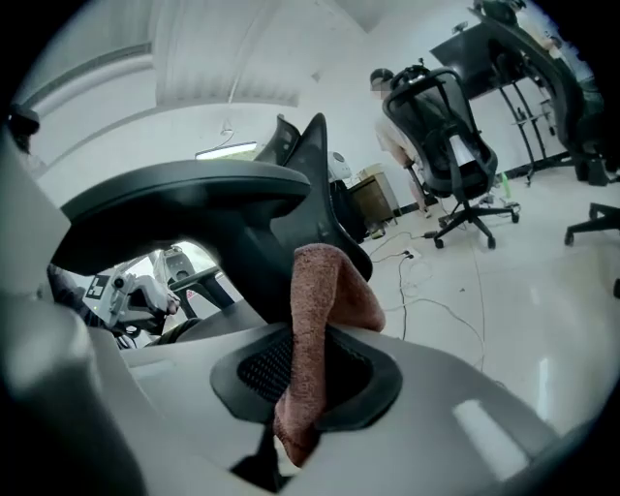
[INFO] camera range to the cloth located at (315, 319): 9.1 cm
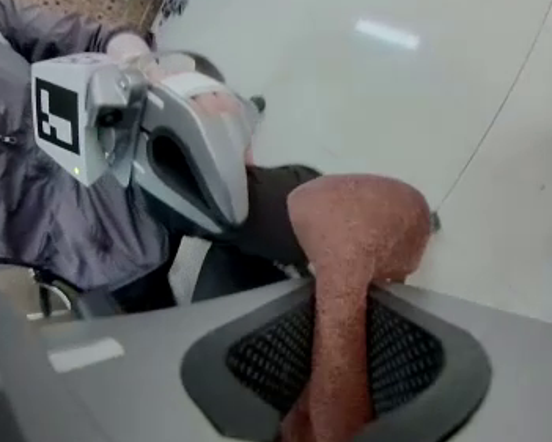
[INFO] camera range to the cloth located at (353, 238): 9.8 cm
